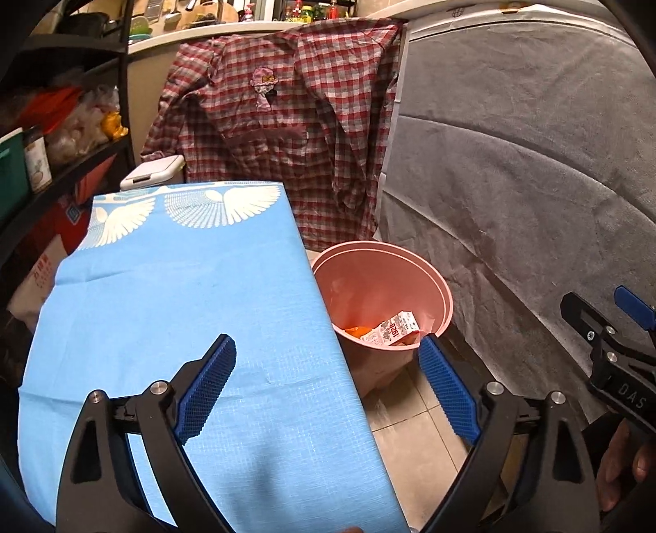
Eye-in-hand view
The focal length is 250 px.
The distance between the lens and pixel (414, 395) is 52.0 cm.
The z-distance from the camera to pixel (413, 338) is 46.9 cm.
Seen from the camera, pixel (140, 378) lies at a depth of 18.5 cm.
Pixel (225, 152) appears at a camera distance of 79.1 cm.
